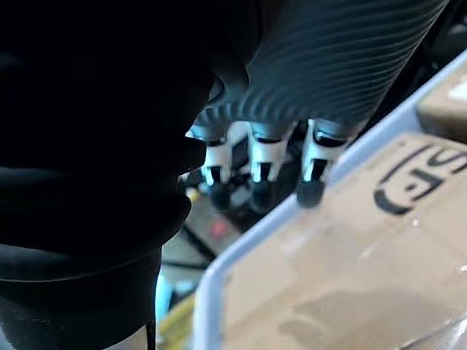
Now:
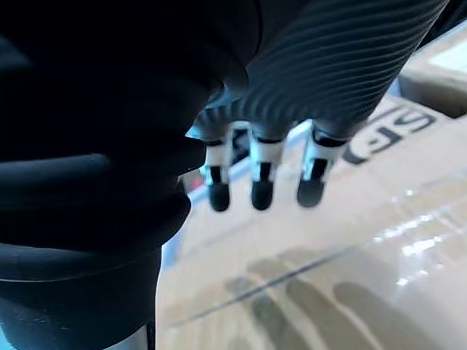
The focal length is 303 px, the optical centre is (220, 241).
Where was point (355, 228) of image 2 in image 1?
[429, 304]
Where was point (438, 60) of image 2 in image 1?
[459, 92]
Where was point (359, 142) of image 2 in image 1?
[394, 187]
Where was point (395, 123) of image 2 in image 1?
[429, 164]
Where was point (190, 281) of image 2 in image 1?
out of view
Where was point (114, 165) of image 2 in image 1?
on the gripper
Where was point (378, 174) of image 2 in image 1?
[431, 230]
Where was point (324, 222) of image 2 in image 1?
[387, 295]
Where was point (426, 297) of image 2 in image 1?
out of view
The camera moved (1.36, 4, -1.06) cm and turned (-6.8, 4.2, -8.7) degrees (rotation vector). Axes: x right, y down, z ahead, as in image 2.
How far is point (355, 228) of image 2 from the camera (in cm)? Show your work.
Same point in image 1: (429, 304)
Lens distortion: small
Without the rotation = (429, 304) rotated by (6.8, -4.2, 8.7) degrees = (385, 292)
Parallax in y = 292 - 228 = 64 px
Pixels from centre = 292 - 241 = 51 px
Depth = (focal length * move down - pixels from centre * move ahead) / parallax = (303 * 4 - 51 * (-1.06)) / 64 = (1212 - (-54.06)) / 64 = 1266.06 / 64 = 19.8 cm
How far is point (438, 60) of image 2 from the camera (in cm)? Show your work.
Same point in image 1: (459, 92)
Lens distortion: small
Without the rotation = (459, 92) rotated by (6.8, -4.2, 8.7) degrees = (459, 92)
Parallax in y = 92 - 60 = 32 px
Pixels from centre = 92 - 241 = -149 px
Depth = (focal length * move down - pixels from centre * move ahead) / parallax = (303 * 4 - (-149) * (-1.06)) / 32 = (1212 - 157.94) / 32 = 1054.06 / 32 = 32.9 cm
